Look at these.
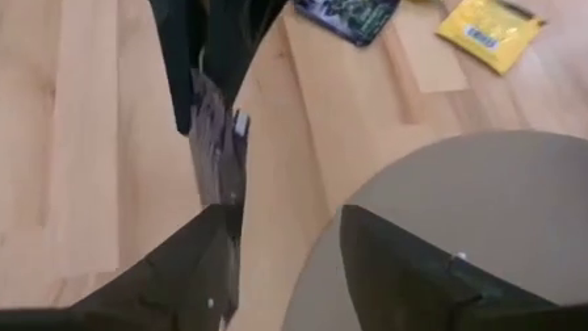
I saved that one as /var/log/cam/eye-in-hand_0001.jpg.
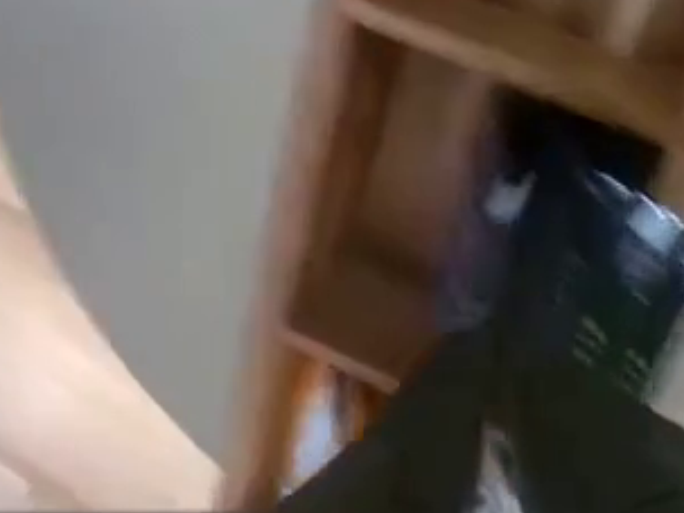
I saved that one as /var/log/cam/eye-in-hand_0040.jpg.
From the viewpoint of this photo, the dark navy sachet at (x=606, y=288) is 5 in away.
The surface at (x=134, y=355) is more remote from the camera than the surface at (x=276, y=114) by 3 in.
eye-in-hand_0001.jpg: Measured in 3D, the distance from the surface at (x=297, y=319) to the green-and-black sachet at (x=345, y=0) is 10 in.
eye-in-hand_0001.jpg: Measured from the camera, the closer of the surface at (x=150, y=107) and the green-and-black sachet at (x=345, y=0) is the surface at (x=150, y=107).
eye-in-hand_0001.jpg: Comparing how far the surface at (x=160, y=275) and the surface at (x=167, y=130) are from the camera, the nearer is the surface at (x=160, y=275).
